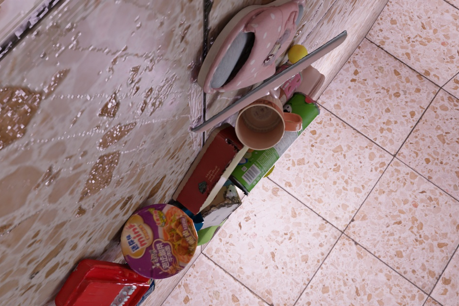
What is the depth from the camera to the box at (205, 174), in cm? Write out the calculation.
Edges: (234, 128), (182, 205)
Actual size across the line of sight ≈ 17.3 cm
Apparent size = √((234 - 182)² + (205 - 128)²) = 93 px
Focal length ≈ 440 px
Depth = focal length · actual size / apparent size = 440 · 17.3 / 93 = 81.8 cm
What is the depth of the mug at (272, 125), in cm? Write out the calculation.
Edges: (245, 146), (297, 114)
Actual size across the line of sight ≈ 10.9 cm
Apparent size = √((297 - 245)² + (146 - 114)²) = 61 px
Depth = focal length · actual size / apparent size = 440 · 10.9 / 61 = 78.6 cm
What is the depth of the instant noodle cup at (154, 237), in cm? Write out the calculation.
Edges: (120, 241), (197, 241)
Actual size across the line of sight ≈ 12.1 cm
Apparent size = 197 - 120 = 77 px
Depth = focal length · actual size / apparent size = 440 · 12.1 / 77 = 69.1 cm
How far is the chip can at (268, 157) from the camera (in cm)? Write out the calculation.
Edges: (310, 99), (236, 185)
Actual size across the line of sight ≈ 23.2 cm
Apparent size = √((310 - 236)² + (185 - 99)²) = 113 px
Depth = focal length · actual size / apparent size = 440 · 23.2 / 113 = 90.3 cm
